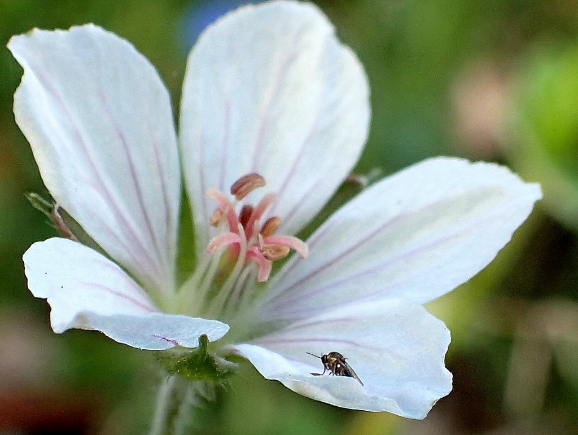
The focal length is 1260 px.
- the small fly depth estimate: 0.056 meters.
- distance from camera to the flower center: 0.064 meters.
